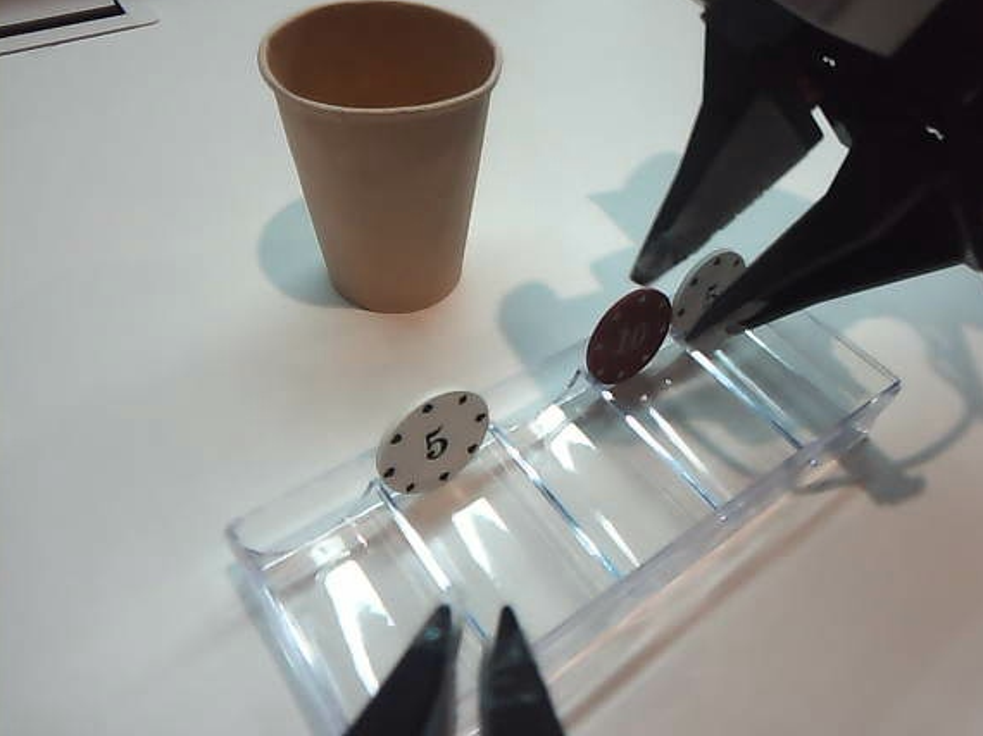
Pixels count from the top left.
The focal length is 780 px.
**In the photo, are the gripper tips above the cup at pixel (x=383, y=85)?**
no

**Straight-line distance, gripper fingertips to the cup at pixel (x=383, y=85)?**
23.3 centimeters

